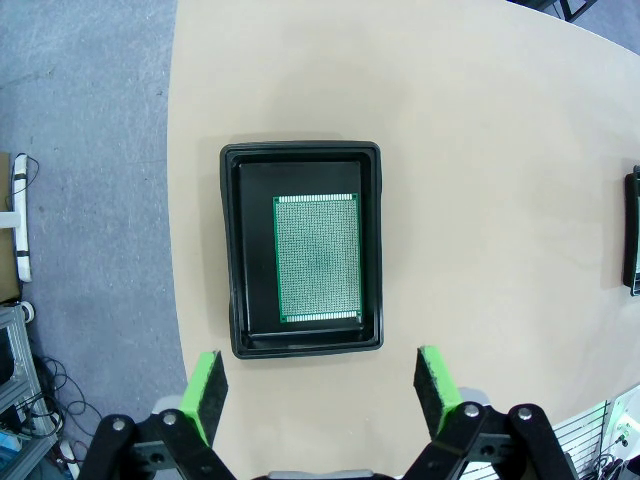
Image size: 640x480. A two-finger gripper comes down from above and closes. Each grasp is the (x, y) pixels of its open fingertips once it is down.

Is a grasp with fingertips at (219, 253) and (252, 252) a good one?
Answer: Yes

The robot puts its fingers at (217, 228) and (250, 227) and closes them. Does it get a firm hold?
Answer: Yes

